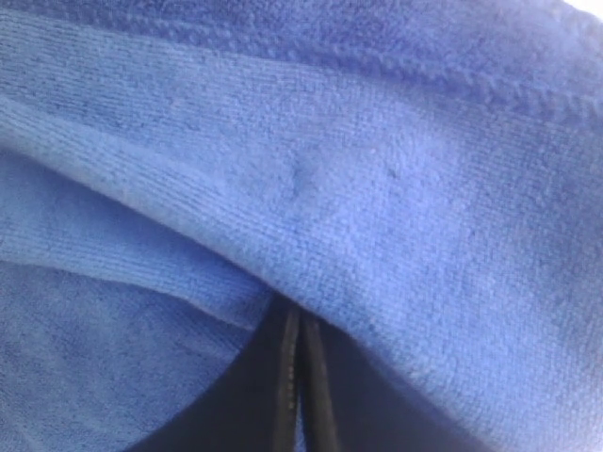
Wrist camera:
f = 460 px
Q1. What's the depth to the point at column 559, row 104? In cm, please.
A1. 9.3 cm

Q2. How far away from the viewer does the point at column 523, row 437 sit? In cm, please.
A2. 10.1 cm

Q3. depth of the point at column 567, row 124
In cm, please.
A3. 9.5 cm

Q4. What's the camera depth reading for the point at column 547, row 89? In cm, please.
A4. 9.3 cm

